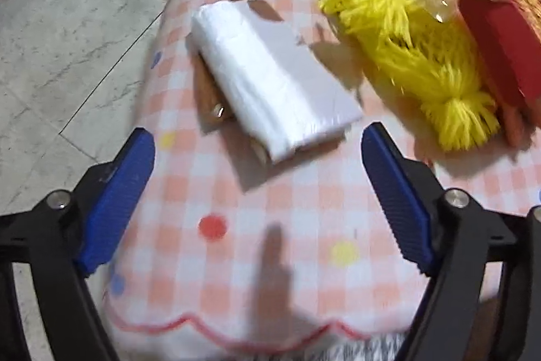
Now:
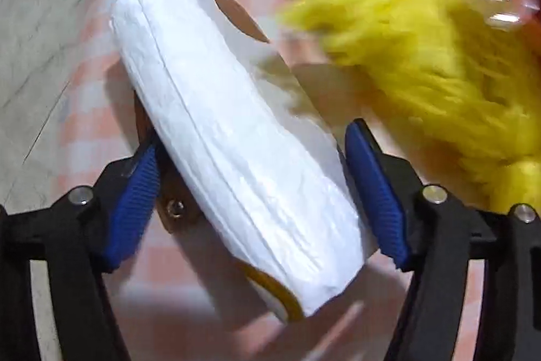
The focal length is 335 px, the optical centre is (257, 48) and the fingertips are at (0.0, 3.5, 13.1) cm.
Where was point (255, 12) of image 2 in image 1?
[297, 10]
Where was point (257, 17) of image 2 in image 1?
[297, 12]
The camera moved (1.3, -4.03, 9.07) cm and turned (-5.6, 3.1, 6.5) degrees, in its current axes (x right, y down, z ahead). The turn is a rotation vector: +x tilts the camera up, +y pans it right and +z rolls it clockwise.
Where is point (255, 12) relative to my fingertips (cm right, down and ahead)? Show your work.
Same point in image 1: (297, 10)
Lens distortion: small
Without the rotation = (297, 10) rotated by (5.6, -3.1, -6.5) degrees = (273, -27)
Shift in y = -27 − 12 = -39 px
Pixels from centre = -27 − 48 = -75 px
Depth = (focal length × move down − pixels from centre × move ahead) ÷ shift = (335 × (-4.03) − (-75) × 9.07) ÷ (-39) = (-1350.05 − (-680.25)) ÷ (-39) = -669.8 ÷ (-39) = 17.2 cm
Right of the camera = (x − centre x) × depth ÷ focal length = (255 − 257) × 17.2 ÷ 335 = -0.1 cm
Down from the camera = (y − centre y) × depth ÷ focal length = (12 − 48) × 17.2 ÷ 335 = -1.8 cm
From the fingertips = (right, down, depth) − fingertips = (-0.1, -1.8, 17.2) − (0.0, 3.5, 13.1) = (-0.1, -5.3, 4.1) cm
Between the fingers? no
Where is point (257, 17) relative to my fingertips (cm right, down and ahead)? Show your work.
Same point in image 1: (297, 12)
Lens distortion: small
Without the rotation = (297, 12) rotated by (5.6, -3.1, -6.5) degrees = (273, -25)
Shift in y = -25 − 17 = -42 px
Pixels from centre = -25 − 48 = -73 px
Depth = (focal length × move down − pixels from centre × move ahead) ÷ shift = (335 × (-4.03) − (-73) × 9.07) ÷ (-42) = (-1350.05 − (-662.11)) ÷ (-42) = -687.94 ÷ (-42) = 16.4 cm
Right of the camera = (x − centre x) × depth ÷ focal length = (257 − 257) × 16.4 ÷ 335 = 0.0 cm
Down from the camera = (y − centre y) × depth ÷ focal length = (17 − 48) × 16.4 ÷ 335 = -1.5 cm
From the fingertips = (right, down, depth) − fingertips = (0.0, -1.5, 16.4) − (0.0, 3.5, 13.1) = (0.0, -5.0, 3.3) cm
Between the fingers? no
